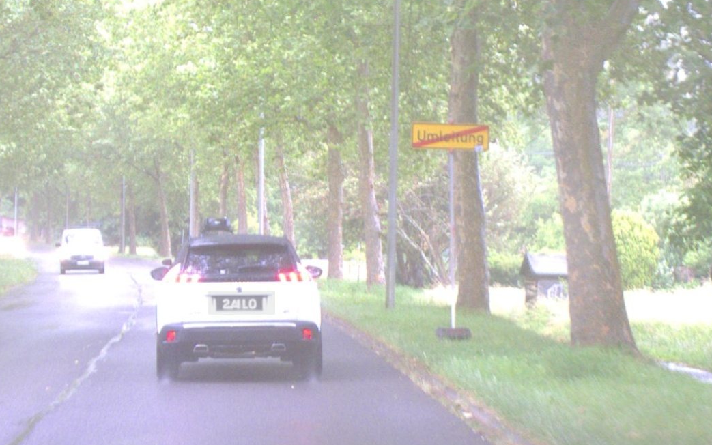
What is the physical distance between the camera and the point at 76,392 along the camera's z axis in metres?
22.9

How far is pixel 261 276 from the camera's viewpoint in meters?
23.7

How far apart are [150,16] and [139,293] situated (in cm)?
5121

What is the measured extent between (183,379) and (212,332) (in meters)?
0.56

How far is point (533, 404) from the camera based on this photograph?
1830cm

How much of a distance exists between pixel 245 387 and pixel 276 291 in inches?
40.7

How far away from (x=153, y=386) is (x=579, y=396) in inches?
246

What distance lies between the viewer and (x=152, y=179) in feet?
78.4

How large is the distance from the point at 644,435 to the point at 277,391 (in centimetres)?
805

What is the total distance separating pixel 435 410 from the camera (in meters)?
20.1

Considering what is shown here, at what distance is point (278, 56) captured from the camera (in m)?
68.5

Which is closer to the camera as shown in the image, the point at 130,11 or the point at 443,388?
the point at 443,388

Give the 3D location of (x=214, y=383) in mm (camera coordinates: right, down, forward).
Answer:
(-1461, 1648, 24072)

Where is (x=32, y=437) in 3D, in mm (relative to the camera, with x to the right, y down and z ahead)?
(-2494, 1643, 17952)

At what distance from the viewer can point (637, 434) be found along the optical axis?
607 inches

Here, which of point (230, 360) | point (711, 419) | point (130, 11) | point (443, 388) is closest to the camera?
point (711, 419)

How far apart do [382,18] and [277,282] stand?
34609 millimetres

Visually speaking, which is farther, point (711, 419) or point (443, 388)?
point (443, 388)

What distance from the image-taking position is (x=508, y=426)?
18624mm

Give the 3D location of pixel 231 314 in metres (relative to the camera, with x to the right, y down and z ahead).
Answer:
(-1.26, 0.92, 23.64)

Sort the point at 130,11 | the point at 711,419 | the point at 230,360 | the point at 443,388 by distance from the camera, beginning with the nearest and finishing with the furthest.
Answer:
1. the point at 711,419
2. the point at 443,388
3. the point at 230,360
4. the point at 130,11

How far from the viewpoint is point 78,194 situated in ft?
78.1
